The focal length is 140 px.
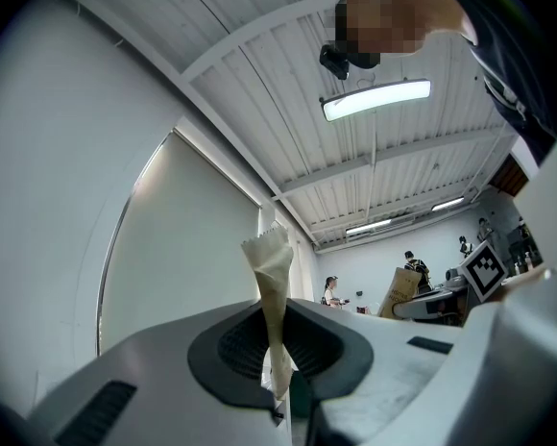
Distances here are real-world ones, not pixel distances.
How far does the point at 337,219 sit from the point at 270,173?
7.403 ft

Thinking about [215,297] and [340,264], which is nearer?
[215,297]

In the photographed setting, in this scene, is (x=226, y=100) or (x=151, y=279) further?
(x=226, y=100)

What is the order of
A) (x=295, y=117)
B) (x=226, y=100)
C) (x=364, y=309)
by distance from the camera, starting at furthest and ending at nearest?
(x=364, y=309)
(x=295, y=117)
(x=226, y=100)

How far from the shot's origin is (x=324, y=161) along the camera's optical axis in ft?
6.797

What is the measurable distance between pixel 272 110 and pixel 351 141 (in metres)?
1.149

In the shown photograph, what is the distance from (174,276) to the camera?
2.699 ft

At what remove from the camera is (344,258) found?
4339mm

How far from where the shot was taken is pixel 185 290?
86.5cm

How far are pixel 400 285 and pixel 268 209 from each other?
2.170 m

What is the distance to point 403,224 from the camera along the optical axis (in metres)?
3.513

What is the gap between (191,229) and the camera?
3.535ft

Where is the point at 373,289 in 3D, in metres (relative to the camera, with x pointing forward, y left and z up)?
(3.634, -2.814, -1.963)

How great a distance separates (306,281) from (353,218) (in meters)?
1.916

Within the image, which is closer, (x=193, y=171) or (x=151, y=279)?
(x=151, y=279)

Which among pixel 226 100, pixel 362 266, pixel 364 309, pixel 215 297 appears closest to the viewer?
pixel 215 297

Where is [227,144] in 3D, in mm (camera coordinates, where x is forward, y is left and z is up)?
(1559, 605, 935)

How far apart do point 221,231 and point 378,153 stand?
2.424m

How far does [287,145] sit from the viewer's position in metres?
1.805

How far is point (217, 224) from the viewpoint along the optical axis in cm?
137.4

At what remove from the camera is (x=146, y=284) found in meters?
0.636

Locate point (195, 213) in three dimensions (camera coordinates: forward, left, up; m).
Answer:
(1.158, 0.720, 0.083)

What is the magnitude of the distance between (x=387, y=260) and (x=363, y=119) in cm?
401.9
